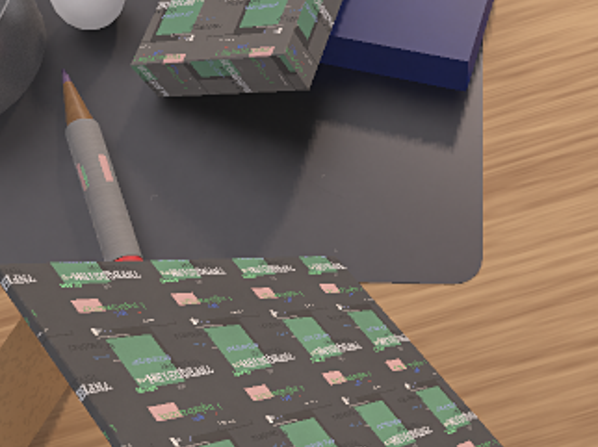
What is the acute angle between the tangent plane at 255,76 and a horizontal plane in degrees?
About 90 degrees
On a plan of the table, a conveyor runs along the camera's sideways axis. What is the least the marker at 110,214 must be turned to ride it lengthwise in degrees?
About 70 degrees
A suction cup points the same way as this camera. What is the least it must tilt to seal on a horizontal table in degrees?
About 29 degrees
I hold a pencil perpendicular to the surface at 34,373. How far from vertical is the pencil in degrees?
About 90 degrees
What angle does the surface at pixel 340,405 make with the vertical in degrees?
About 39 degrees
